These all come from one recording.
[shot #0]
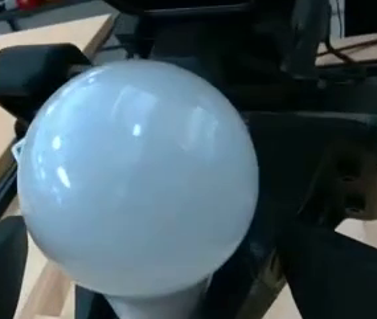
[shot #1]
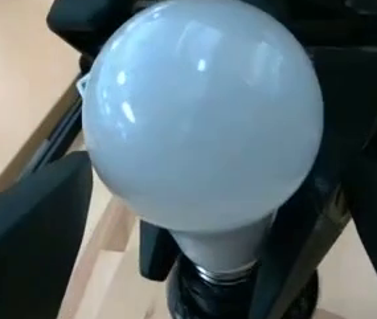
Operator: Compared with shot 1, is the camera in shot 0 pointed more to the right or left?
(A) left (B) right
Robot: (B) right
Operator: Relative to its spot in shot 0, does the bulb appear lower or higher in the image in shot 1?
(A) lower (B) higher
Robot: (B) higher
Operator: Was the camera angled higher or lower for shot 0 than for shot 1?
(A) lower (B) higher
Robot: (B) higher
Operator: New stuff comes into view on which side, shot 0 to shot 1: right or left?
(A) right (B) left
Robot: (B) left
